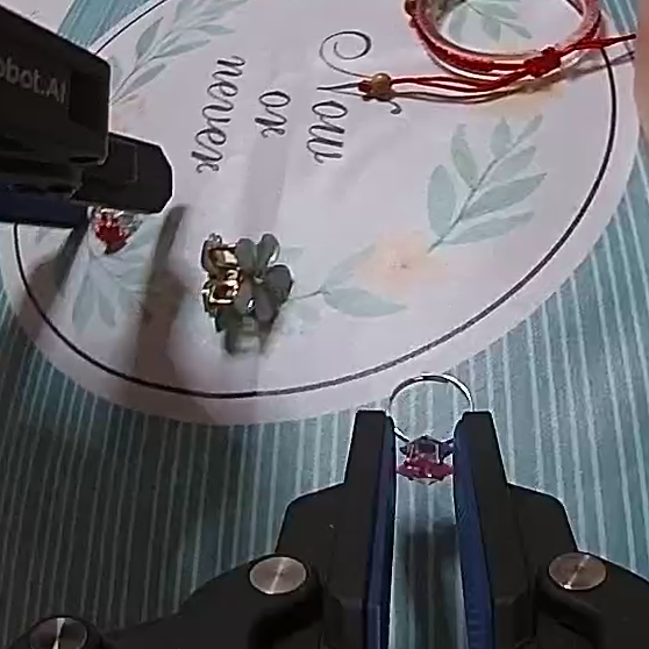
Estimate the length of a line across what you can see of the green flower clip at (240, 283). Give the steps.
Actual span ≈ 2.2 cm
Endpoints: (203, 285), (293, 281)
Span in the image = √((293 - 203)² + (285 - 281)²) = 90 px
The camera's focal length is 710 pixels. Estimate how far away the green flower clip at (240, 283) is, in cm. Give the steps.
Depth = focal length · actual span / span in the image = 710 · 2.2 / 90 = 17.4 cm
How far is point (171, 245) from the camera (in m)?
0.19
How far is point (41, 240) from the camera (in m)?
0.20
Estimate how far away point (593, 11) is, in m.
0.21
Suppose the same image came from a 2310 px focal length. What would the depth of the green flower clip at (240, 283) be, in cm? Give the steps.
Depth = focal length · actual span / span in the image = 2310 · 2.2 / 90 = 56.5 cm
